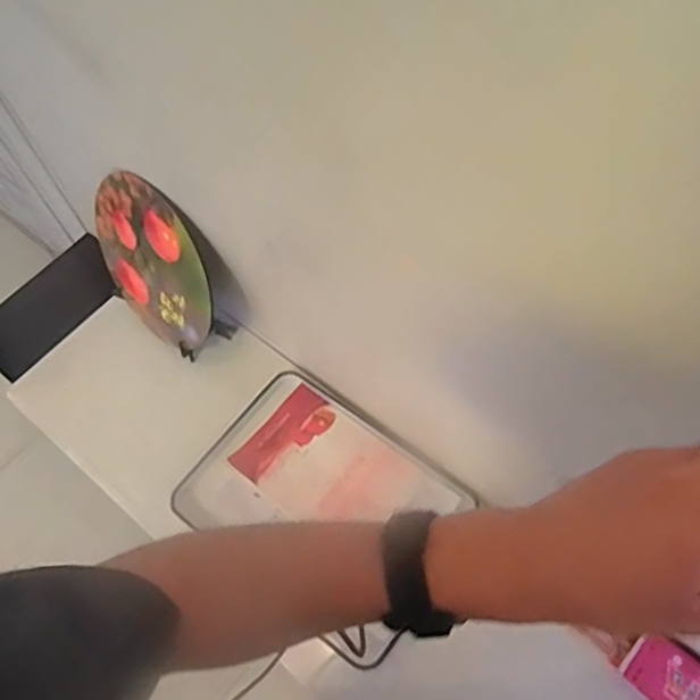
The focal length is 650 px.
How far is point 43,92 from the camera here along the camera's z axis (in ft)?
5.04

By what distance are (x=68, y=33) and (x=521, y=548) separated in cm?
152.5

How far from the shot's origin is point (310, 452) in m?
1.00

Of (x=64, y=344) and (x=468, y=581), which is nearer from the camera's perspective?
(x=468, y=581)

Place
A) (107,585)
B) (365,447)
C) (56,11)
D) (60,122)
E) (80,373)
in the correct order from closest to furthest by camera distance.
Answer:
(107,585) → (365,447) → (80,373) → (56,11) → (60,122)

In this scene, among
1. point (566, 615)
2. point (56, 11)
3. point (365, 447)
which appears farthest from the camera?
point (56, 11)

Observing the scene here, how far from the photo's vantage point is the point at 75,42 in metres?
1.44

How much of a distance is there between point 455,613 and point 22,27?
1.62m

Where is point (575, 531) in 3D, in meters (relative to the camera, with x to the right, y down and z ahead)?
(0.099, 0.080, 0.285)

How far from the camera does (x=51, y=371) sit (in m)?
1.12

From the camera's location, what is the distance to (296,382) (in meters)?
1.05

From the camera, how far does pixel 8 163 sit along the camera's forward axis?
5.449ft

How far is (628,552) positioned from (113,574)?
26.0 cm

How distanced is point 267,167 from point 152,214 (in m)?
0.28

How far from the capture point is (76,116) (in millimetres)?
1578

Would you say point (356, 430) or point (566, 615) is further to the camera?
point (356, 430)

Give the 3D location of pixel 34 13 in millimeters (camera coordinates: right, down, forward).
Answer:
(-682, -729, 1401)

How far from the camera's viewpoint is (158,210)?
93.2 centimetres

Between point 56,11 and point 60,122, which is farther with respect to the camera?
point 60,122

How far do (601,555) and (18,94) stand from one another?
173.6 cm

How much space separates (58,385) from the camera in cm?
112.2

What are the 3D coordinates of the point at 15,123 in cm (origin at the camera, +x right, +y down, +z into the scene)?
(-79.5, -53.8, 153.8)

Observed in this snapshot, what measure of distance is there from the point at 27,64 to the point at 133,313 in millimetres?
795
